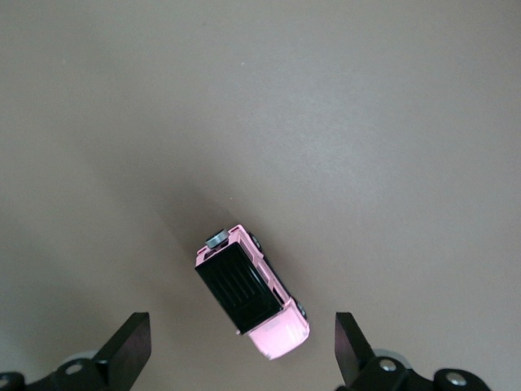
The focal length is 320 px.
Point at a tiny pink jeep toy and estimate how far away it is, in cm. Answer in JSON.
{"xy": [232, 265], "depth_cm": 25.5}
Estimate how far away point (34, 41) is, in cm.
28.5
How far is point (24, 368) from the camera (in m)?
0.320
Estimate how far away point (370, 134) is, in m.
0.289
